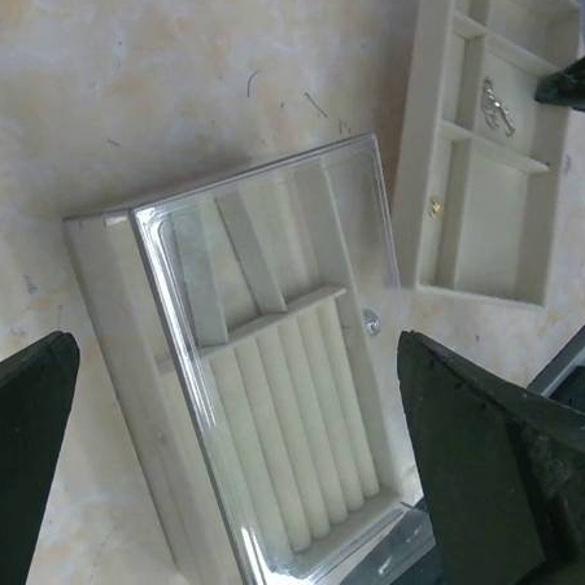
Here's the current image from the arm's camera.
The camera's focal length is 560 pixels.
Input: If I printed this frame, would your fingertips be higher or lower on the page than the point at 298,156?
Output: lower
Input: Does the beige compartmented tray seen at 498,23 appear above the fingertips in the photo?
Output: yes
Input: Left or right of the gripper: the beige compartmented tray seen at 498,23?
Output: right
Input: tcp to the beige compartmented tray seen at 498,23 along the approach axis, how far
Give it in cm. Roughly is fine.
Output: 32
